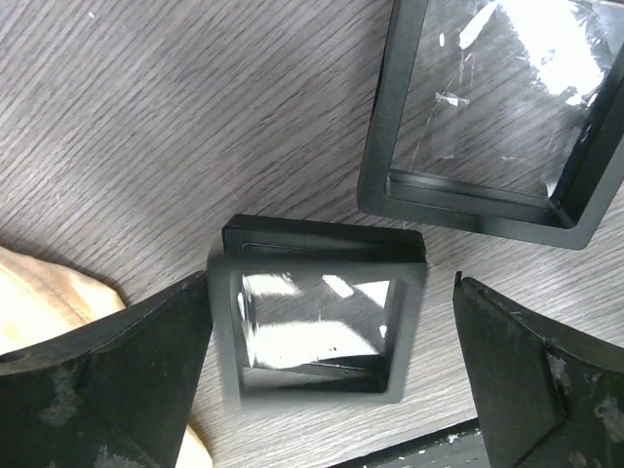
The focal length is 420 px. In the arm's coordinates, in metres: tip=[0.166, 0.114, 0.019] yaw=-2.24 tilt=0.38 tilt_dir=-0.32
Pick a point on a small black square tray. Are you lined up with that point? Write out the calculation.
Small black square tray: pixel (321, 323)
Going straight down, the gripper lands at: (333, 283)
Offset right in the image ≈ -0.003 m
Offset up in the image ≈ -0.014 m
Image right, in the arm's axes = (cos(yaw), sin(yaw)) = (cos(-2.24), sin(-2.24)) = (-0.620, -0.784)
Image up, in the arm's axes = (-sin(yaw), cos(yaw)) = (0.784, -0.620)
Move = offset right × image right + offset up × image up = -0.003 × (-0.620, -0.784) + (-0.014) × (0.784, -0.620) = (-0.009, 0.011) m
Target = tip + move = (0.166, 0.114) + (-0.009, 0.011) = (0.157, 0.125) m
Distance to move = √((-0.009)² + 0.011²) = 0.014 m
Lined up (within 0.02 m)? 0.014 < 0.02, so yes
